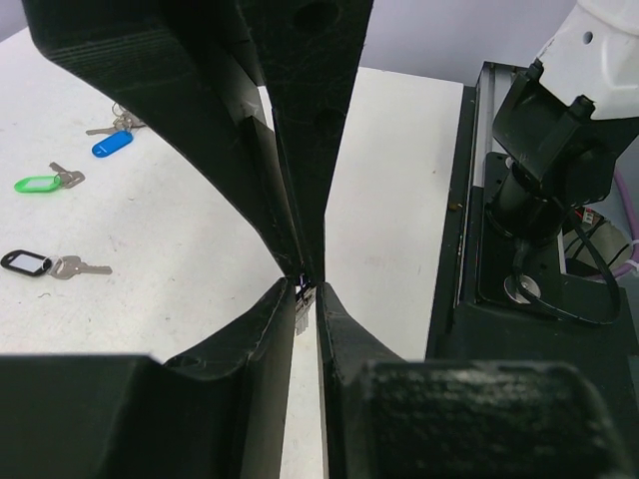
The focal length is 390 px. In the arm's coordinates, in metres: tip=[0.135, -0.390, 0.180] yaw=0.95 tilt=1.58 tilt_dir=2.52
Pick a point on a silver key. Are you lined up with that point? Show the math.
Silver key: pixel (70, 266)
Spot straight below the gripper: (304, 289)
Error right in the image ≈ -0.217 m
Error up in the image ≈ 0.124 m
Image right, in the arm's axes = (cos(yaw), sin(yaw)) = (cos(0.95), sin(0.95)) = (0.582, 0.813)
Image up, in the arm's axes = (-sin(yaw), cos(yaw)) = (-0.813, 0.582)
Move = error right * image right + error up * image up = -0.217 * (0.582, 0.813) + 0.124 * (-0.813, 0.582) = (-0.227, -0.104) m
Target = tip + move = (0.135, -0.390) + (-0.227, -0.104) = (-0.092, -0.494) m
Distance to move = sqrt((-0.227)^2 + (-0.104)^2) = 0.250 m
Lined up (within 0.02 m)? 0.250 >= 0.02, so no
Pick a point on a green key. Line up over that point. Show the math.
Green key: pixel (32, 184)
Spot straight below the gripper: (304, 289)
Error right in the image ≈ -0.299 m
Error up in the image ≈ 0.227 m
Image right, in the arm's axes = (cos(yaw), sin(yaw)) = (cos(0.95), sin(0.95)) = (0.582, 0.813)
Image up, in the arm's axes = (-sin(yaw), cos(yaw)) = (-0.813, 0.582)
Move = error right * image right + error up * image up = -0.299 * (0.582, 0.813) + 0.227 * (-0.813, 0.582) = (-0.359, -0.111) m
Target = tip + move = (0.135, -0.390) + (-0.359, -0.111) = (-0.224, -0.501) m
Distance to move = sqrt((-0.359)^2 + (-0.111)^2) = 0.376 m
Already lined up (within 0.02 m)? 0.376 >= 0.02, so no
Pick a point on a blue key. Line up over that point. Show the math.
Blue key: pixel (110, 145)
Spot straight below the gripper: (304, 289)
Error right in the image ≈ -0.236 m
Error up in the image ≈ 0.290 m
Image right, in the arm's axes = (cos(yaw), sin(yaw)) = (cos(0.95), sin(0.95)) = (0.582, 0.813)
Image up, in the arm's axes = (-sin(yaw), cos(yaw)) = (-0.813, 0.582)
Move = error right * image right + error up * image up = -0.236 * (0.582, 0.813) + 0.290 * (-0.813, 0.582) = (-0.373, -0.023) m
Target = tip + move = (0.135, -0.390) + (-0.373, -0.023) = (-0.238, -0.413) m
Distance to move = sqrt((-0.373)^2 + (-0.023)^2) = 0.374 m
Already lined up (within 0.02 m)? 0.374 >= 0.02, so no
